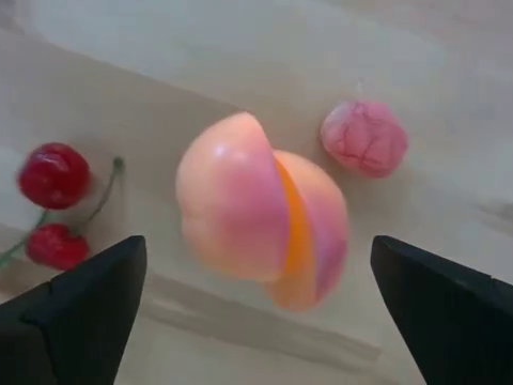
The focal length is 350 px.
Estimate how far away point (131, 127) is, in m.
0.134
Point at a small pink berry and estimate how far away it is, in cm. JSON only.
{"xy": [364, 136], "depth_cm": 11.1}
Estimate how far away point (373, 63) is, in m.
0.126
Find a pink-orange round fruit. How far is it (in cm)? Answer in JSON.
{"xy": [261, 214], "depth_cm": 10.2}
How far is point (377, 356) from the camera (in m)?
0.152
